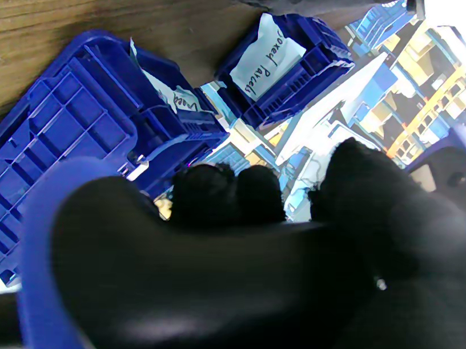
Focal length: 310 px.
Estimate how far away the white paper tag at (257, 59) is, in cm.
55.3
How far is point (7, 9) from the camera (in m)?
0.242
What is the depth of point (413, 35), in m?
1.099
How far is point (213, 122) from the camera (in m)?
0.432
